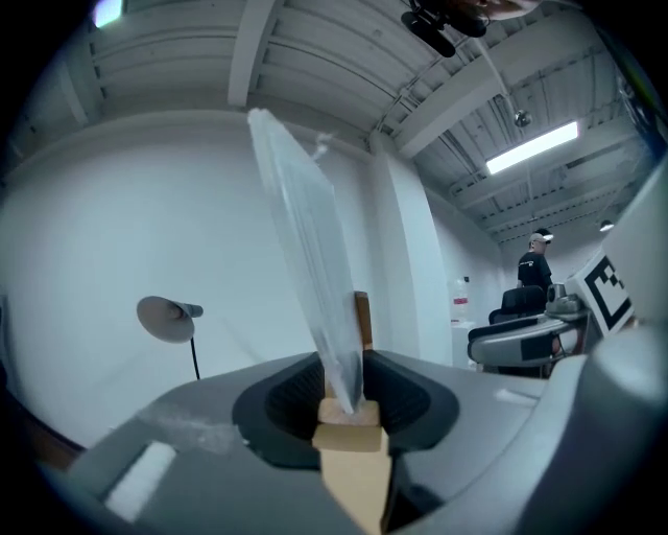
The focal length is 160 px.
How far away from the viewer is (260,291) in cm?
79.5

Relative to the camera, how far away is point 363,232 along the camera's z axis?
1211 millimetres

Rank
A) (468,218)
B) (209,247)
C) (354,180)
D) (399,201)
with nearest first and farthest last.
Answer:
(209,247) < (399,201) < (354,180) < (468,218)

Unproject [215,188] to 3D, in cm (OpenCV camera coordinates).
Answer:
(-73.3, -49.3, 74.7)

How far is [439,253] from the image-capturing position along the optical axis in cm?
127.8

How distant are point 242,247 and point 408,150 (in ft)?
5.691

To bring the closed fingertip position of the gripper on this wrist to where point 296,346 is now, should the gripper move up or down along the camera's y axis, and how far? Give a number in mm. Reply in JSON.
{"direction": "down", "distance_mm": 374}

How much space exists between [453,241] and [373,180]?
1.579 m

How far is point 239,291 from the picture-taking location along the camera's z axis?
2.440 feet

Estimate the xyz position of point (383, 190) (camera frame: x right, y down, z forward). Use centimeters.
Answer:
(39.7, -69.4, 125.7)

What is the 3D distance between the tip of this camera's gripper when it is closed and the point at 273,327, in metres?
0.808

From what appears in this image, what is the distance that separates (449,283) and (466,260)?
1.215 metres

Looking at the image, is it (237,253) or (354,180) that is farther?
(354,180)

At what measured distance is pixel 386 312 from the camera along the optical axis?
1.173 meters

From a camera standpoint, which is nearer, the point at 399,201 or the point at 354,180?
the point at 399,201

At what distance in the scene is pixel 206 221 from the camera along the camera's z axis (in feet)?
2.314

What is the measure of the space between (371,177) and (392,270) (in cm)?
94.0

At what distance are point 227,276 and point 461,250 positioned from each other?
115.21 inches

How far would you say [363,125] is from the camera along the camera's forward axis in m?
1.312

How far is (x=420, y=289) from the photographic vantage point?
1042mm

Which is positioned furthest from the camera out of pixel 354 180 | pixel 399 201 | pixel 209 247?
pixel 354 180

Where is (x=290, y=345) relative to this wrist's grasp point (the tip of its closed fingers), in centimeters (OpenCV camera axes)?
(-26.9, 36.3, 70.3)

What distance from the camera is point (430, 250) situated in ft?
3.973

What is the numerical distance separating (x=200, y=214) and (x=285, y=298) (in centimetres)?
68.4

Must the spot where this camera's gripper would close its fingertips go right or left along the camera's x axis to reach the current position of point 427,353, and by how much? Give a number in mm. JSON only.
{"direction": "right", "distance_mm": 633}

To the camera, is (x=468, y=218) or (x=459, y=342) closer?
(x=459, y=342)

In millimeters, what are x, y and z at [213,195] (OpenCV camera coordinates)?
(-730, -440, 738)
